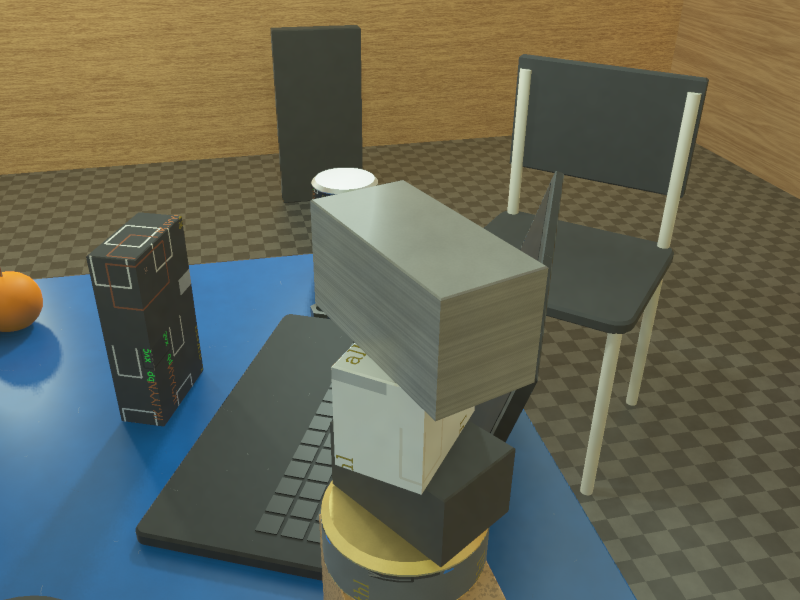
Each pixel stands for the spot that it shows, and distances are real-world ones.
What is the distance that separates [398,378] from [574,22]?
3819mm

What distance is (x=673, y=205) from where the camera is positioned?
173.2 centimetres

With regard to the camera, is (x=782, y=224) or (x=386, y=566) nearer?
(x=386, y=566)

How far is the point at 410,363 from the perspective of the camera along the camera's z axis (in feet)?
0.952

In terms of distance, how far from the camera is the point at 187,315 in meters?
0.671

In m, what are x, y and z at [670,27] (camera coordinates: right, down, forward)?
(1.379, -1.389, 3.903)

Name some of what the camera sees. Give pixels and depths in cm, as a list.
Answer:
- block (428,295): 26.5 cm

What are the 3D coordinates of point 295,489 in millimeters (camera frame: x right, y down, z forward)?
(-78, 141, 569)

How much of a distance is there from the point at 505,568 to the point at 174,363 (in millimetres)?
323

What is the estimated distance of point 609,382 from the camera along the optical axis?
1.573 meters

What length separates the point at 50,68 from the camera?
3.240 metres

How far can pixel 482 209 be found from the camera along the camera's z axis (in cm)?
312.7

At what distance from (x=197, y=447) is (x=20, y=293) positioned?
0.281m

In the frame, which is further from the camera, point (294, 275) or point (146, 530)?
point (294, 275)

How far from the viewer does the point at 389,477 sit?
33.2 cm

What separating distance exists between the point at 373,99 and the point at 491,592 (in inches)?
137.14

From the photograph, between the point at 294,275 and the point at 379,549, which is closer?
the point at 379,549

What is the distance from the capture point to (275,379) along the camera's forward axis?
0.689 metres
